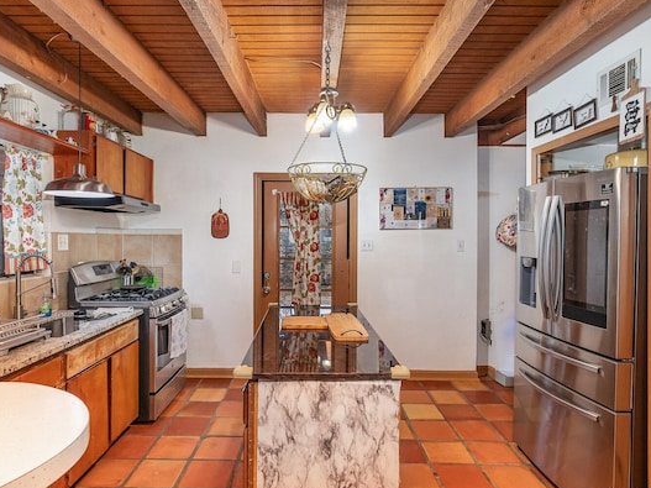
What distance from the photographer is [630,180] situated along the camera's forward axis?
1.92 metres

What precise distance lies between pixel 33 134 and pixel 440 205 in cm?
332

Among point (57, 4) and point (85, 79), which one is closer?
point (57, 4)

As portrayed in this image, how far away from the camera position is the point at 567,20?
2.04 metres

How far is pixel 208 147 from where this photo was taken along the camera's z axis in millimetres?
3969

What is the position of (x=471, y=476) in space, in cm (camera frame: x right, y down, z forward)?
(85, 136, 245)

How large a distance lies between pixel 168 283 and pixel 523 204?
3.21 meters

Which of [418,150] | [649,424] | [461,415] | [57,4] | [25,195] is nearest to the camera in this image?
[57,4]

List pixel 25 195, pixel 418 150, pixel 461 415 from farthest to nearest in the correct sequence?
pixel 418 150 > pixel 461 415 > pixel 25 195

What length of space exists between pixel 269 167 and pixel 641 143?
2874mm

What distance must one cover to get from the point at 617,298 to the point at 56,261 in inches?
137

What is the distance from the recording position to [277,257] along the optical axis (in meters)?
4.08

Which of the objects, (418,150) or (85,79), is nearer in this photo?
(85,79)

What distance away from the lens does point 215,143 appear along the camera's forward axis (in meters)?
3.98

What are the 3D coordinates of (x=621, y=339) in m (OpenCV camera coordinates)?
(1.35, 0.43, 1.93)

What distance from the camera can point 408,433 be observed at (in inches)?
116

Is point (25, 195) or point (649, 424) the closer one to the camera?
point (649, 424)

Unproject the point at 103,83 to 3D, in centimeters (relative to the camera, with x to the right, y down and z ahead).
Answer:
(-175, -127, 312)

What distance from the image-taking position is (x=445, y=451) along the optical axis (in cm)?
271

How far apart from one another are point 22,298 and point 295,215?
2332 mm

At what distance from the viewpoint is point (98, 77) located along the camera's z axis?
298 centimetres

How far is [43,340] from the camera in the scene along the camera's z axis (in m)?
2.04

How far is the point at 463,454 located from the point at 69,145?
3247 mm
